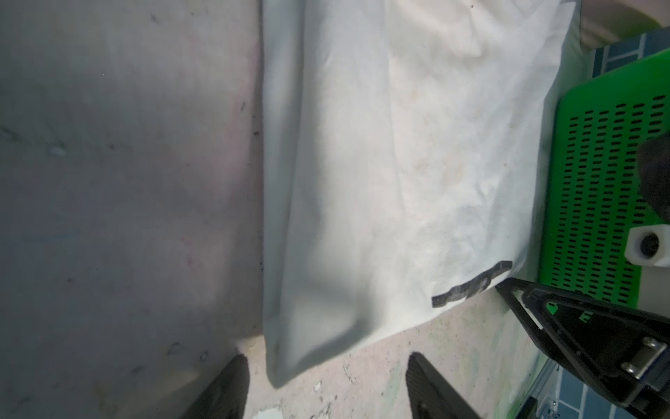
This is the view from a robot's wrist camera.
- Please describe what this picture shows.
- A white piece of fabric with a dark patch near its lower edge lies on a pale, marked surface, with a green perforated plastic container and black mechanical parts at the right.
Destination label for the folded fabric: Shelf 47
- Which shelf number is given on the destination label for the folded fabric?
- The destination label gives shelf number 47.
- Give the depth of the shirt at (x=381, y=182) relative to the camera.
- 10.0 cm
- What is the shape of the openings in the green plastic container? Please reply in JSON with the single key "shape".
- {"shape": "elongated slots"}
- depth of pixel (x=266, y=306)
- 9.8 cm
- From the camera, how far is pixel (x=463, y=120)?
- 15.2 cm
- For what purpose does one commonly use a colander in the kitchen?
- A colander is commonly used to drain water from foods such as pasta or washed vegetables.
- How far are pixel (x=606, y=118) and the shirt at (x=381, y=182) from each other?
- 35.7 cm
